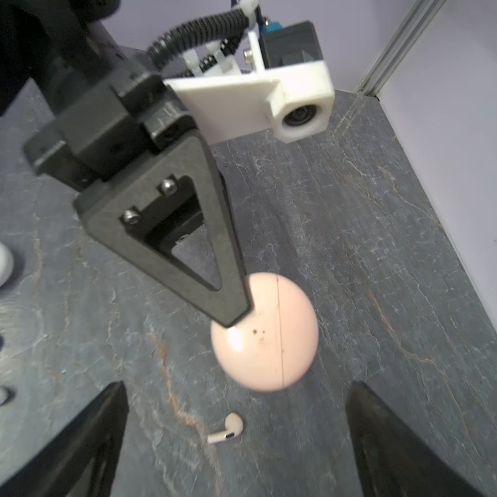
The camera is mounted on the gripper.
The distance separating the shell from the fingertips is 4 cm.
